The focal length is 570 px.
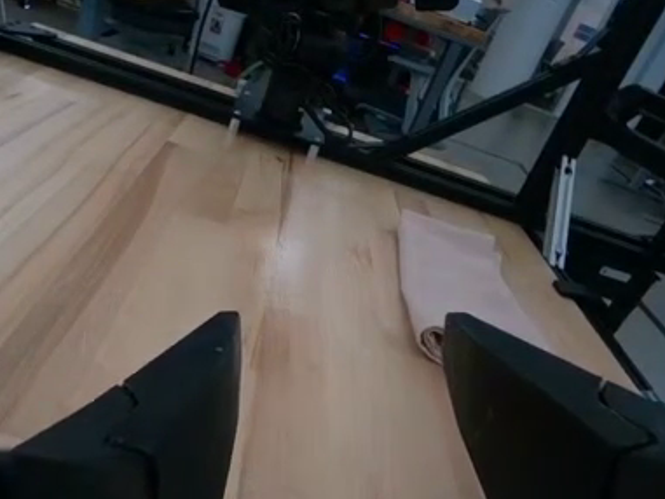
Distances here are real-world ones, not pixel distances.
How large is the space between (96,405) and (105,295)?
31.5cm

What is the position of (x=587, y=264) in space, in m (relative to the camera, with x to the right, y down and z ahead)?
(0.363, 0.021, 0.832)

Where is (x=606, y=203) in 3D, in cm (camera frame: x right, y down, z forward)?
(201.2, -34.1, 428.9)

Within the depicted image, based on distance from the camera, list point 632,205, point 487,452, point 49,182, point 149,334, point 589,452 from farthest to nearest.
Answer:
1. point 632,205
2. point 49,182
3. point 149,334
4. point 487,452
5. point 589,452

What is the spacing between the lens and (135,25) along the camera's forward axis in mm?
3390

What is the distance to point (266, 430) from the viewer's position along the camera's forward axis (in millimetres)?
314

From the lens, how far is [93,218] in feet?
1.41

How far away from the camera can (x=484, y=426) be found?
0.300ft

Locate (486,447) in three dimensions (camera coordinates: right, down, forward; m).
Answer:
(0.024, 0.031, 0.091)

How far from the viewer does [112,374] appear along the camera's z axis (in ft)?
1.00

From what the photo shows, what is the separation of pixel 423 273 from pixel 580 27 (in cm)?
511.4

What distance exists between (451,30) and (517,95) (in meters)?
1.61

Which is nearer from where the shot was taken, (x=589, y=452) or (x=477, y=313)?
(x=589, y=452)

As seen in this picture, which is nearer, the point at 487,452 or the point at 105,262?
the point at 487,452

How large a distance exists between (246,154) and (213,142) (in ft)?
0.14

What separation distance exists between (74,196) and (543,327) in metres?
0.44

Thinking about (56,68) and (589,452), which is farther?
(56,68)

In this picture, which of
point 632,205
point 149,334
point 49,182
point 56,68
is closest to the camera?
point 149,334

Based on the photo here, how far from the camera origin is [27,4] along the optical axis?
11.539ft

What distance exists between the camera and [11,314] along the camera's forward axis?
0.31 metres

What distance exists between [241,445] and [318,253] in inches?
9.47

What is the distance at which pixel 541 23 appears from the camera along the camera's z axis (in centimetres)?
489.0

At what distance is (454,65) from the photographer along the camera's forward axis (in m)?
2.47
